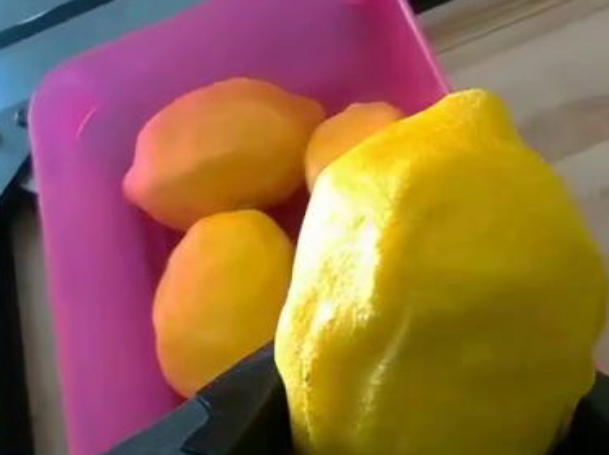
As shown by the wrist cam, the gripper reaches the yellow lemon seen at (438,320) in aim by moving up.
